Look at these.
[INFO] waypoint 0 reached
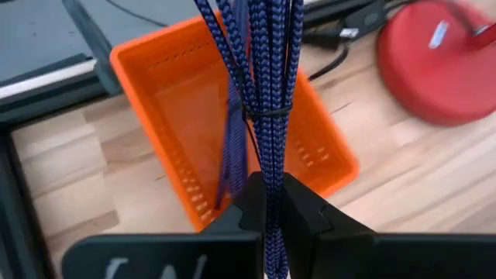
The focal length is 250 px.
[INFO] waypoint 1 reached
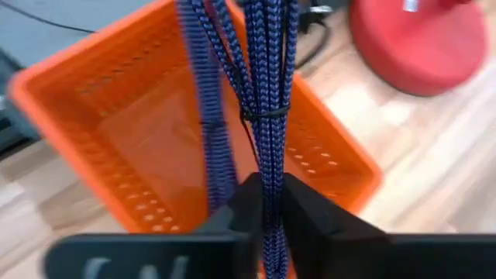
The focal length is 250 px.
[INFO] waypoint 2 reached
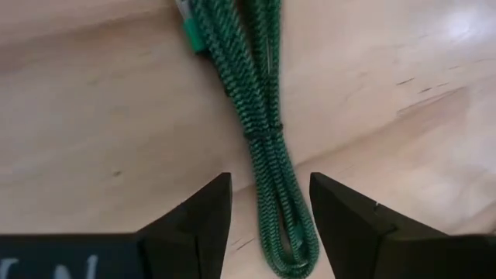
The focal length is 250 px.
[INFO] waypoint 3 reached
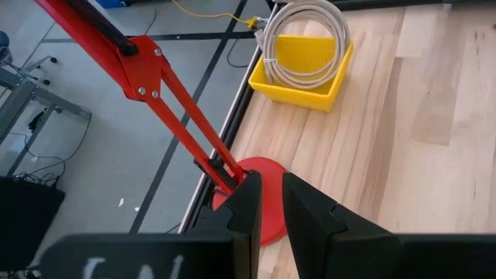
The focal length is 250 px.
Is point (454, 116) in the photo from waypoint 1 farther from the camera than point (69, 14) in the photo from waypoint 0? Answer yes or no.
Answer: Yes
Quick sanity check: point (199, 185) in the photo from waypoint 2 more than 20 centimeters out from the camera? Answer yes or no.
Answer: No
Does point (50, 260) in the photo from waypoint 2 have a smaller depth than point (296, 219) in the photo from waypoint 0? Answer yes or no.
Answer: Yes
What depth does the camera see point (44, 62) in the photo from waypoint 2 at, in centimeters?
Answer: 7.5
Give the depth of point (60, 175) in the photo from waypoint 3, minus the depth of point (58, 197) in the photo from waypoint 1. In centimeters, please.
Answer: 202.6
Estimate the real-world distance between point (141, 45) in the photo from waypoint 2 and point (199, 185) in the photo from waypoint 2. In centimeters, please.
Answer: 5.9
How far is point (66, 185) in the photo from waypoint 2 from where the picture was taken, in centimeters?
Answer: 8.6
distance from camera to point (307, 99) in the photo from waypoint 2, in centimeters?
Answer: 12.0
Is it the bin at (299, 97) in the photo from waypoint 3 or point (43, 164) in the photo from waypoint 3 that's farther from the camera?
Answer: point (43, 164) in the photo from waypoint 3
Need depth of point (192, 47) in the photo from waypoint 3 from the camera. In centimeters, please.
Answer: 213.9
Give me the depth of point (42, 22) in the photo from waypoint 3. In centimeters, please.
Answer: 398.6
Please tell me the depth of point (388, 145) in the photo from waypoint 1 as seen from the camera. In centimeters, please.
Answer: 22.8
